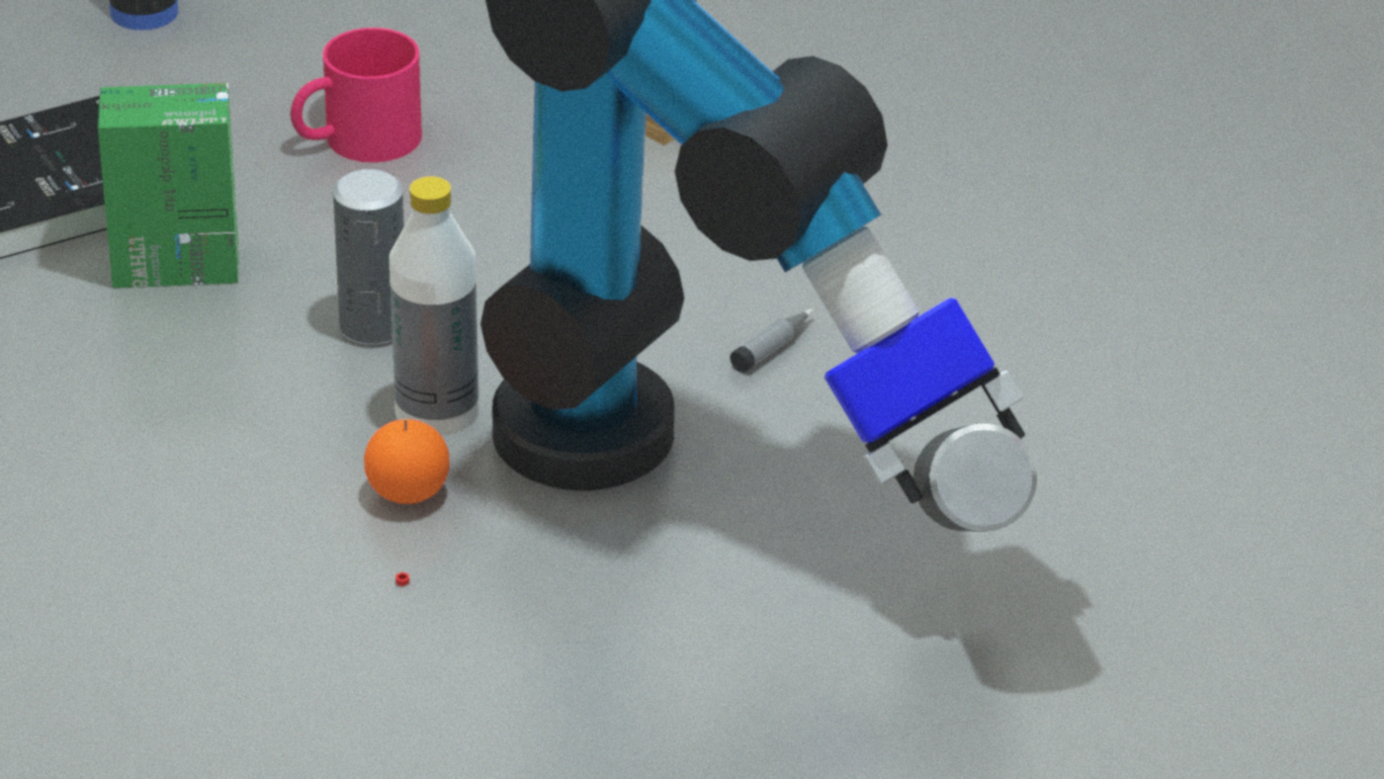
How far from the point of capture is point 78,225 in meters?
3.246

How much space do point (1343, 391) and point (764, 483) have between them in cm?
46.3

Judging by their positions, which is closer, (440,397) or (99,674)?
(99,674)

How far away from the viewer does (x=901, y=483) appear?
2.821 m

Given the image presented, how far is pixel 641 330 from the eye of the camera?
9.683ft

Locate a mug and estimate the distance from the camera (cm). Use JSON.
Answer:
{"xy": [367, 96], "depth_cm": 330.4}

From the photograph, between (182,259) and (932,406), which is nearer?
(932,406)

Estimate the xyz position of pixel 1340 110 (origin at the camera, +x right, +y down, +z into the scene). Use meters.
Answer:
(0.549, -0.236, 3.426)

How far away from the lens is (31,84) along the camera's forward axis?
3.433m

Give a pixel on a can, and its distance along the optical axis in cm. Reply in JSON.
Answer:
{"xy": [366, 252], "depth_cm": 308.0}

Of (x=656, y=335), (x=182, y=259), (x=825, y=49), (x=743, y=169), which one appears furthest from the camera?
(x=825, y=49)

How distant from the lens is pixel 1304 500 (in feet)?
9.829

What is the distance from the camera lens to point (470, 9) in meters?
3.539

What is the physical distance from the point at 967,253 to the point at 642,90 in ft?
1.749

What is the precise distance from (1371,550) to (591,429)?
0.578 meters

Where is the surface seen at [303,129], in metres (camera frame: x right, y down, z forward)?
(-0.319, -0.214, 3.322)

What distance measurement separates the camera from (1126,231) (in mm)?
3276

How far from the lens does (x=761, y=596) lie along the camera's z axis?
2.899m

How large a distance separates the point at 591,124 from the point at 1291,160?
30.78 inches
